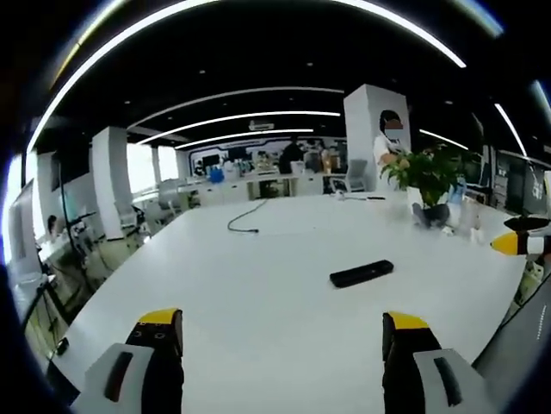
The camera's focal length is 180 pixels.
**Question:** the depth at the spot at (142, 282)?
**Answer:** 34.8 cm

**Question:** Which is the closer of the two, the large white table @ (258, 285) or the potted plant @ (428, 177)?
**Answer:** The large white table

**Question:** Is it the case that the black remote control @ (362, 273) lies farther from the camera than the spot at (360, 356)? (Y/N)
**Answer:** Y

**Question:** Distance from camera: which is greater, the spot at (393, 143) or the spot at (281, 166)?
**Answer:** The spot at (281, 166)

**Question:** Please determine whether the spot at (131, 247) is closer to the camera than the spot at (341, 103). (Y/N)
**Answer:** Y

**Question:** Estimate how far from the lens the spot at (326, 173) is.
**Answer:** 301.9 cm

